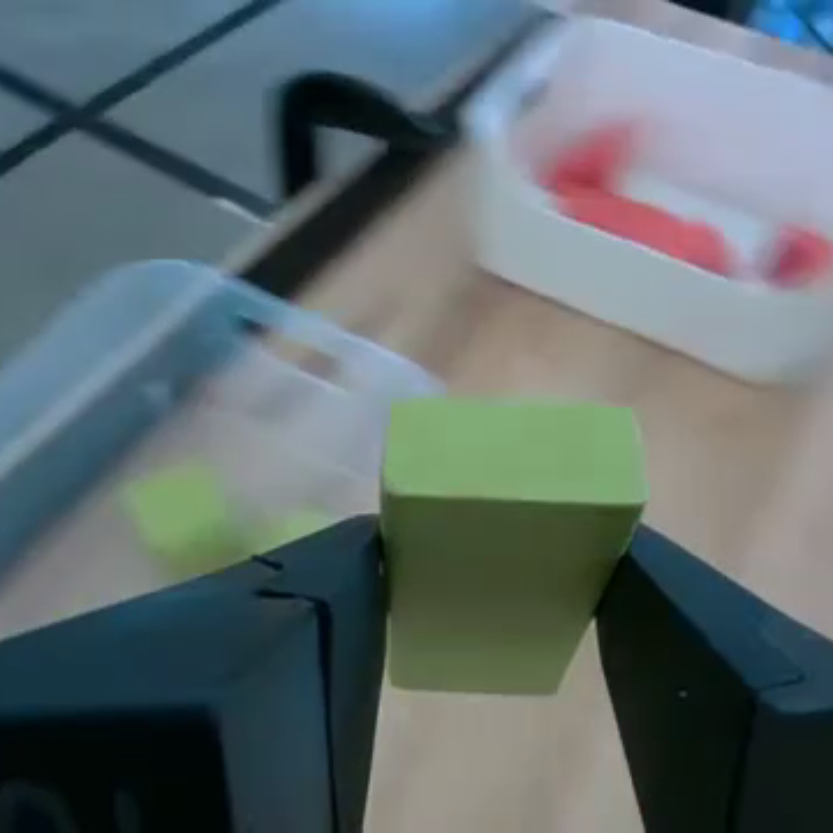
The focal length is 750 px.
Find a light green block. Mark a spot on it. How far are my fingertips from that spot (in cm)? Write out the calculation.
Where the fingertips would meet: pixel (486, 555), depth ≈ 11.0 cm
Light green block: pixel (507, 496), depth ≈ 8.3 cm
Forward = object depth − fingertip depth = 8.3 − 11.0 = -2.7 cm
Right of the fingertips ≈ 0.0 cm
Down from the fingertips ≈ -1.1 cm
Total distance = √(forward² + right² + down²) = √((-2.7)² + 0.0² + (-1.1)²) = 2.9 cm
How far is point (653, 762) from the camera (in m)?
0.08
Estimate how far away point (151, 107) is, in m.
1.95
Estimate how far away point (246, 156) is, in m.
1.84
